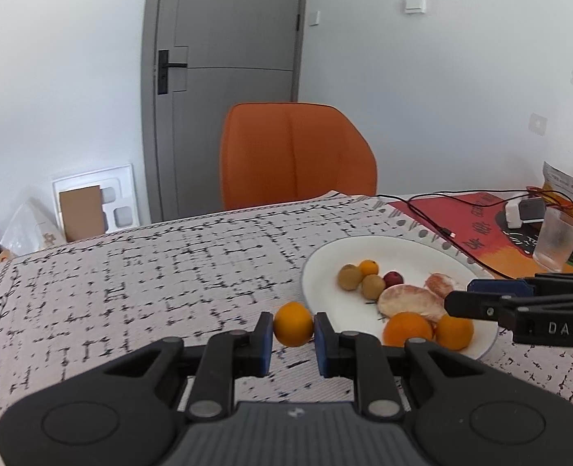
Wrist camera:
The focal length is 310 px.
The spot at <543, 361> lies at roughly 22.0 cm from the camera.
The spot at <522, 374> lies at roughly 21.1 cm from the camera.
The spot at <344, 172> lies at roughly 85.6 cm from the camera.
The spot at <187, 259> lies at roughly 35.7 cm from the camera.
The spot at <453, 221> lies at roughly 53.8 cm from the camera.
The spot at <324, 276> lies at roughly 30.9 cm from the camera.
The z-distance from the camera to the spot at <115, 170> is 138.3 cm.
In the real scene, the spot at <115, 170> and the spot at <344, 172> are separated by 118.9 cm, point to point.
